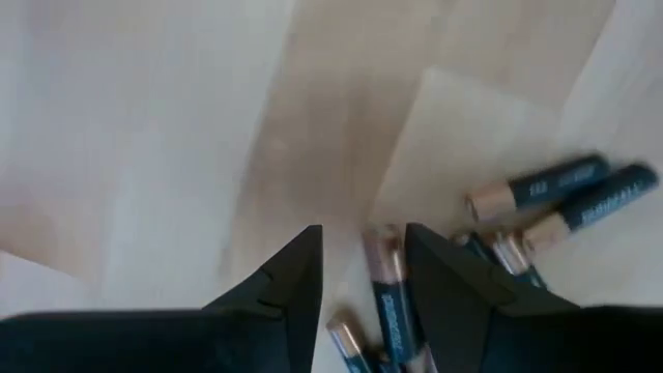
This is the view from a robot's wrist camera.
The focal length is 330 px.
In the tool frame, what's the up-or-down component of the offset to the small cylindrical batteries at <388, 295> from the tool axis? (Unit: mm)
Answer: down 21 millimetres
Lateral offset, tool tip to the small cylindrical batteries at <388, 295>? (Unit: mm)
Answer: right 10 millimetres
